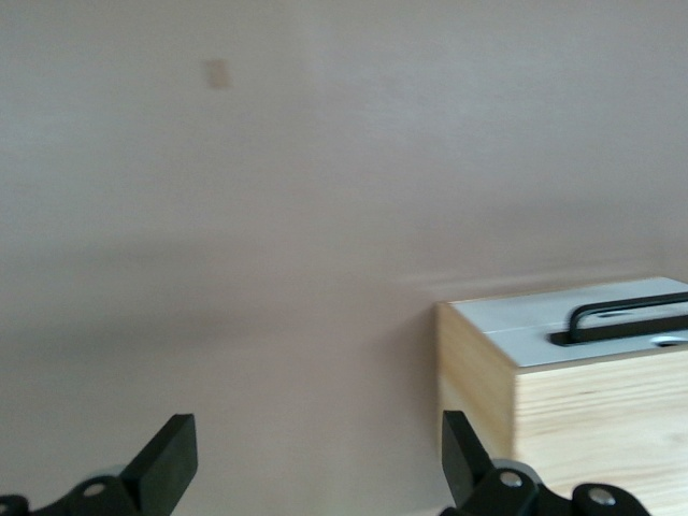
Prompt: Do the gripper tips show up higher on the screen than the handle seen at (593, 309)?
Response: no

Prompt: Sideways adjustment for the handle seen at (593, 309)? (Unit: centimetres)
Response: 25.7 centimetres to the right

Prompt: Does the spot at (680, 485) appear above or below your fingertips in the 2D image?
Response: below

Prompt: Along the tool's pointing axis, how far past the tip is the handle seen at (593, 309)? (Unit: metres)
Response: about 0.252 metres

